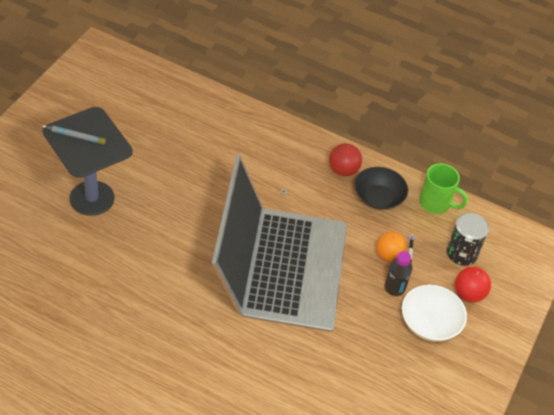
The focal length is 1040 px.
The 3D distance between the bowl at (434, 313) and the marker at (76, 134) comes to 87 cm.
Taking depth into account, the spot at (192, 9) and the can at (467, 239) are 191 cm apart.
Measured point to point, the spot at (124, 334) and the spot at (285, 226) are 45 cm apart.
